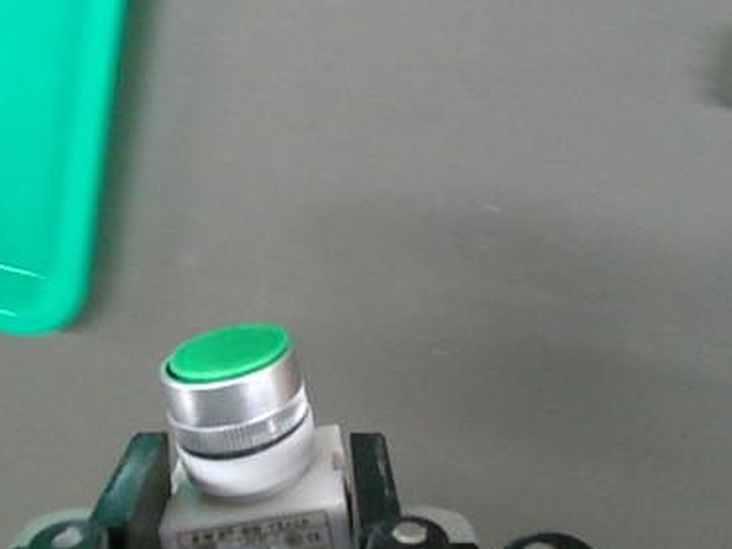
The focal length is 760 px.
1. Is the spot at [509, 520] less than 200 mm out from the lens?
No.
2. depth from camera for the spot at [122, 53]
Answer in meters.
0.368
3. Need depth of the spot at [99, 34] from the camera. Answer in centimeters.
34.3
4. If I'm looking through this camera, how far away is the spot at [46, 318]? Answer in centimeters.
38.5
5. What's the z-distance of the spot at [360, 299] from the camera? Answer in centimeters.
40.0
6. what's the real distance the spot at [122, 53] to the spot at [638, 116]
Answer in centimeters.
25.3
